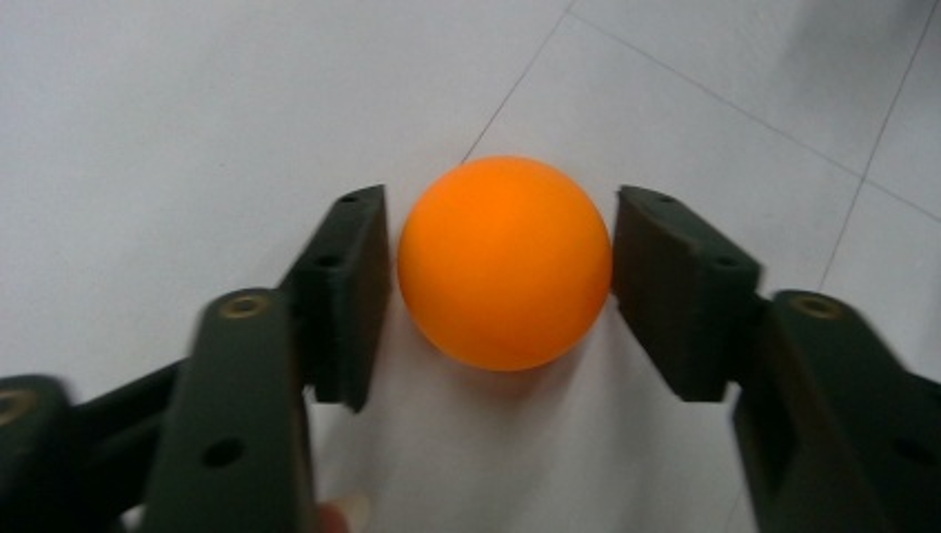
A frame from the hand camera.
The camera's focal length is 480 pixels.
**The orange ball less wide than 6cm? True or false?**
true

